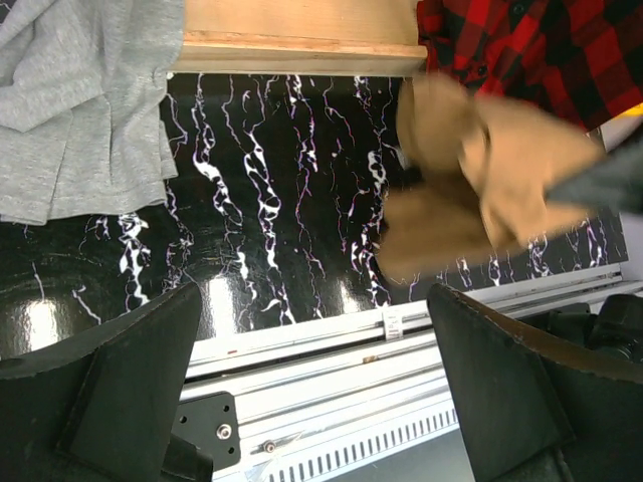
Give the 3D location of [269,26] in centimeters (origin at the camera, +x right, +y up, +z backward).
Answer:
(-6.4, 26.3, -46.8)

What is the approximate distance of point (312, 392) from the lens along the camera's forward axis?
43.1cm

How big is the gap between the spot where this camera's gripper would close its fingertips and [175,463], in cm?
18.0

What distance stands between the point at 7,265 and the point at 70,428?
0.34m

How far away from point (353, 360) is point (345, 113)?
309 mm

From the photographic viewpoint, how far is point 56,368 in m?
0.07

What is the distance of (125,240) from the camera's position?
0.37m

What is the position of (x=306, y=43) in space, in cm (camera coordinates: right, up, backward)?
(-1.8, 22.5, -43.5)

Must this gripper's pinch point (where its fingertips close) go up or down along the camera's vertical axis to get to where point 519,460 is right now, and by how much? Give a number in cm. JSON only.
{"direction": "down", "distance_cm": 2.9}

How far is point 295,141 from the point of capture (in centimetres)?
46.8

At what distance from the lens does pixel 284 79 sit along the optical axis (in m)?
0.47

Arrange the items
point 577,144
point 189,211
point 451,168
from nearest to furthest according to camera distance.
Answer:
1. point 577,144
2. point 451,168
3. point 189,211

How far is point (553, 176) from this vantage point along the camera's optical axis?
318mm

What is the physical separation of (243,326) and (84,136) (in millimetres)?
236

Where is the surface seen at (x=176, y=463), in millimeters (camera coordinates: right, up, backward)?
(-93, -140, -247)

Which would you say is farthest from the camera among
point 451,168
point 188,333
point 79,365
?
point 451,168

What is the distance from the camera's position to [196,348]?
386 millimetres

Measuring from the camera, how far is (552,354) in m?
0.08

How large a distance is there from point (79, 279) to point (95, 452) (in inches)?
12.56

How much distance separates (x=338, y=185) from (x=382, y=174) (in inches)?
2.80

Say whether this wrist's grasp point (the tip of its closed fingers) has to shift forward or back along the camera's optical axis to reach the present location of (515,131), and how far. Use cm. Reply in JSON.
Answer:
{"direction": "forward", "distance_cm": 17.0}

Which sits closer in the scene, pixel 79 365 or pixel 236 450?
pixel 79 365

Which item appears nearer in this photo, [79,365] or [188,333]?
[79,365]

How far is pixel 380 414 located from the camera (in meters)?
0.46

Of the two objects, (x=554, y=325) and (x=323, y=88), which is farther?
(x=554, y=325)

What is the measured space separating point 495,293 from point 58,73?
0.58 metres

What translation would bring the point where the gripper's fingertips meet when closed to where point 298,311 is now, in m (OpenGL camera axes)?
(-0.025, -0.056, -0.289)
